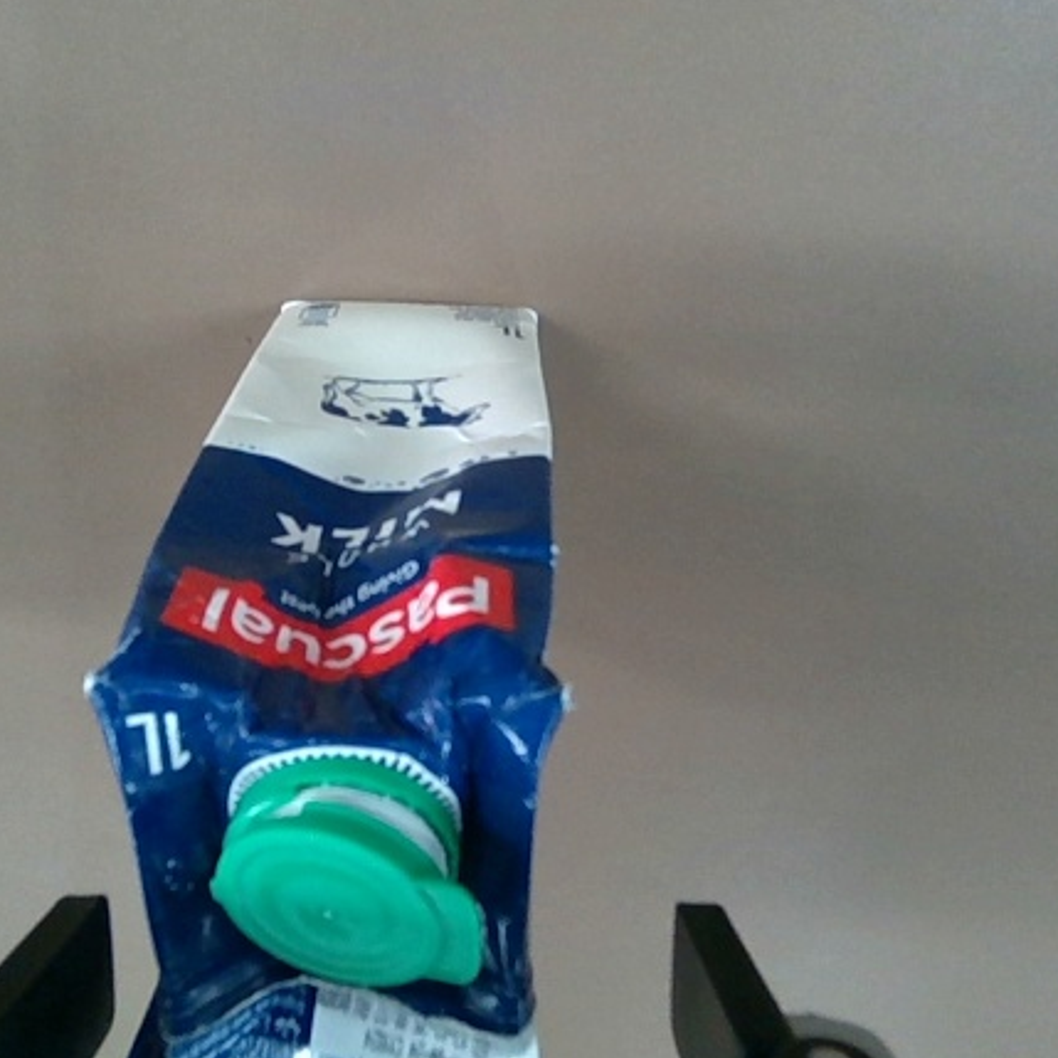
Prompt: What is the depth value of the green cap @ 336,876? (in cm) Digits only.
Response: 11.1

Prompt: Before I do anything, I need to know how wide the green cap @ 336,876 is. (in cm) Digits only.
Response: 2.9

